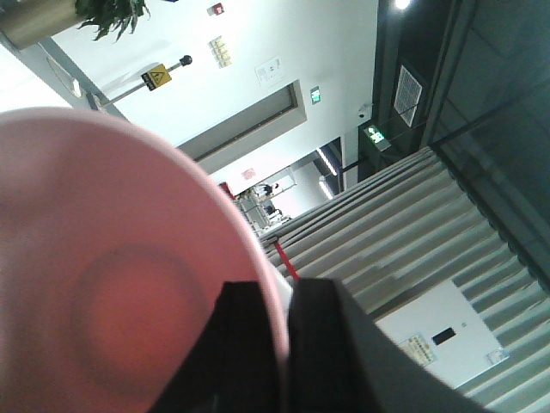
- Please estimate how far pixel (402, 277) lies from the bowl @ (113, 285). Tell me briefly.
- Somewhere around 3.6 meters.
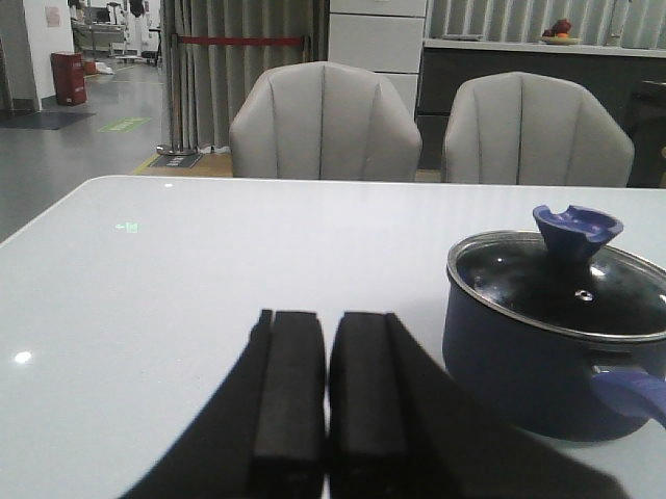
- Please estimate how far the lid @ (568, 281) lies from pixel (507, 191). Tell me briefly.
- Somewhere around 0.6 meters.
